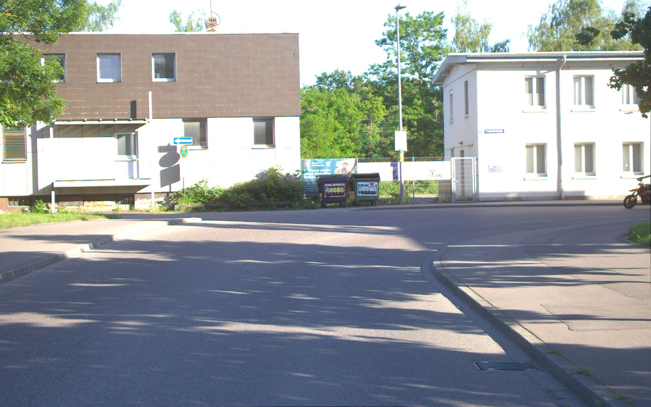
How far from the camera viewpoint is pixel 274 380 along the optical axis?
28.6 ft

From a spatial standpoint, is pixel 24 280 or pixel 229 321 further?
pixel 24 280

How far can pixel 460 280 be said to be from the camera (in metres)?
15.7

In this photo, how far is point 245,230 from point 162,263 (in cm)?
991

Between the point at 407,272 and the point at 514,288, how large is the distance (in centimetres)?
387

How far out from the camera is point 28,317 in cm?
1295

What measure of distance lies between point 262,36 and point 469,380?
140ft

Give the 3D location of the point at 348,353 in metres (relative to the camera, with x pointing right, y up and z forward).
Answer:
(0.21, -1.32, 10.01)

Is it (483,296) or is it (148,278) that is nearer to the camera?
(483,296)

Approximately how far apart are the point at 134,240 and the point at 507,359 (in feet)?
57.0

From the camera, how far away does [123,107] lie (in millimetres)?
49626

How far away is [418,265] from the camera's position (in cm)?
1956

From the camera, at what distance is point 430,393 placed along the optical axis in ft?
27.1

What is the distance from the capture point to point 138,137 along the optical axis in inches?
1967

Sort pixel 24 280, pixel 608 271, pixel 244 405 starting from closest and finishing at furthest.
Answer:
pixel 244 405 < pixel 608 271 < pixel 24 280

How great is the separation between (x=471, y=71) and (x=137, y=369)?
159ft

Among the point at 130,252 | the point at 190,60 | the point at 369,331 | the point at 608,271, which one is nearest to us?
the point at 369,331

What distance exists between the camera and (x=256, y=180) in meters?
49.8

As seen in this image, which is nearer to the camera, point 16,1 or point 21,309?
point 21,309

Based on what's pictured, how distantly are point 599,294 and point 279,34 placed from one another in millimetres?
38210

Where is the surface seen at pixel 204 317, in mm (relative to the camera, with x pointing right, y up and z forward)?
(-1266, -1249, 12354)

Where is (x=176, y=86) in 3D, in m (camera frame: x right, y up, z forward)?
(-6.30, 4.83, 49.88)

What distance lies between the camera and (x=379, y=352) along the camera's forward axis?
1017cm
